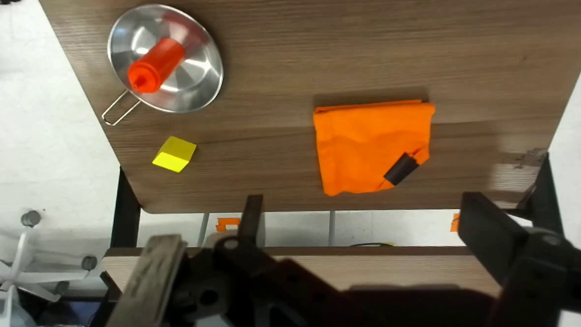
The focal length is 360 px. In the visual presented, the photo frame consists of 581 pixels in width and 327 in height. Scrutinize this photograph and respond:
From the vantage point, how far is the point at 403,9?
1.298 ft

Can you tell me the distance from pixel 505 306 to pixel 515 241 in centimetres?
5.5

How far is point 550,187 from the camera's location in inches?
20.36

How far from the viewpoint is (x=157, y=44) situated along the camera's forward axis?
422mm

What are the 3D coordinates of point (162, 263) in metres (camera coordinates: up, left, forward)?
(-0.029, 0.037, 0.104)

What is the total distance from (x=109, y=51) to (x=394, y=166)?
39.4cm

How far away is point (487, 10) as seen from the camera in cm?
38.9

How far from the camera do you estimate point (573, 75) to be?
42.2cm

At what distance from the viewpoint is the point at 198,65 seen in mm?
456

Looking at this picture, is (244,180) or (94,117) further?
(94,117)

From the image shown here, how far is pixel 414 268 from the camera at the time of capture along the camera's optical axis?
1.561 ft

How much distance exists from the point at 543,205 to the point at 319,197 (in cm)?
33.0

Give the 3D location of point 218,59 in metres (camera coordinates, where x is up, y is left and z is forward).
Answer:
(0.124, 0.086, 0.436)

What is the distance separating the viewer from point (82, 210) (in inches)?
65.48

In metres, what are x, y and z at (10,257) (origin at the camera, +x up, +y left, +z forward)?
(-0.490, 1.465, 1.922)

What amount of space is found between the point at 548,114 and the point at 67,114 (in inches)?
57.46

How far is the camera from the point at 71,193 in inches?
63.07

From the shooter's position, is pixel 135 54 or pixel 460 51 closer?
pixel 460 51

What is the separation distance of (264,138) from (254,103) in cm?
5.6

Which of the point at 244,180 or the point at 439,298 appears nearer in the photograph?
the point at 439,298

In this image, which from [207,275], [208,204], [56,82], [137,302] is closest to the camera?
[137,302]

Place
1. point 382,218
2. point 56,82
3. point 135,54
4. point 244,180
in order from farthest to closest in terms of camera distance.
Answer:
point 382,218 > point 56,82 > point 244,180 > point 135,54

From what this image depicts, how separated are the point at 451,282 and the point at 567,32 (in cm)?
33.3
